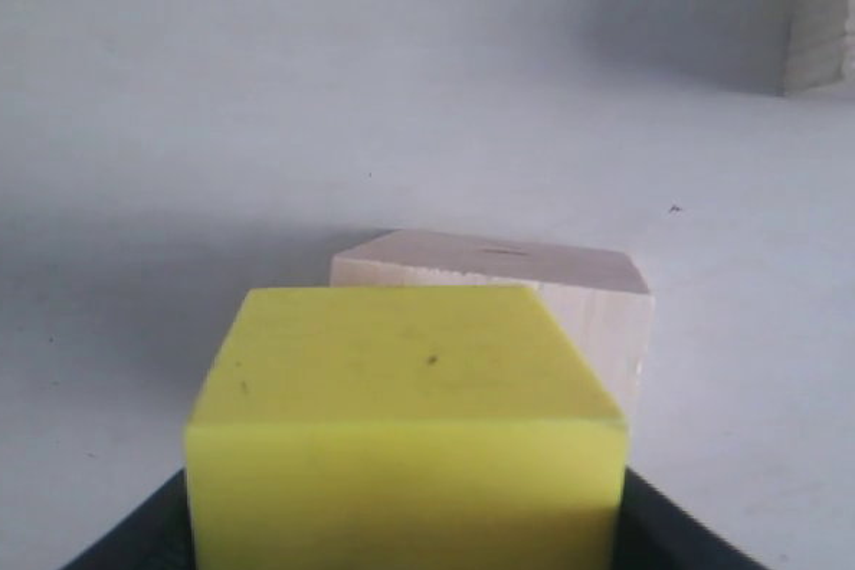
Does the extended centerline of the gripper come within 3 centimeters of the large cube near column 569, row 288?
no
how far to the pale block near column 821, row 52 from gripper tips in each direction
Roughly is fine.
11 centimeters right, 7 centimeters up and 10 centimeters forward
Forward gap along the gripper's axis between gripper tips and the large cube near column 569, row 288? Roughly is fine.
~6 centimeters
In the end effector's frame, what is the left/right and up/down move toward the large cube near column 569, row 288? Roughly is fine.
4 centimeters right and 2 centimeters up
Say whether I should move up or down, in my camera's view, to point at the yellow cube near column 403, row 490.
up
